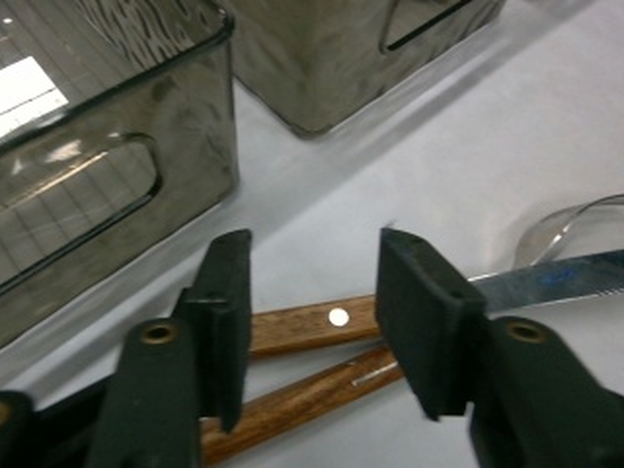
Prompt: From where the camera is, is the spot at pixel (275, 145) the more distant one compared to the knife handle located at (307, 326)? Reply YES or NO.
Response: YES

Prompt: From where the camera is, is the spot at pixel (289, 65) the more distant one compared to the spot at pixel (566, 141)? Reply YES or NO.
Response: NO

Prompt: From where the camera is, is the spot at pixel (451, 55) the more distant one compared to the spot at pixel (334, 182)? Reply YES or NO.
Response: YES

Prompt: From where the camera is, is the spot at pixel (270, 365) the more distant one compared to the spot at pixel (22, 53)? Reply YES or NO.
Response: NO

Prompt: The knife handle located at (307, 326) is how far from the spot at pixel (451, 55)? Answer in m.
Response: 0.169 metres

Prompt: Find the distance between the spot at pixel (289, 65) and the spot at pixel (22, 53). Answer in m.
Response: 0.143 metres

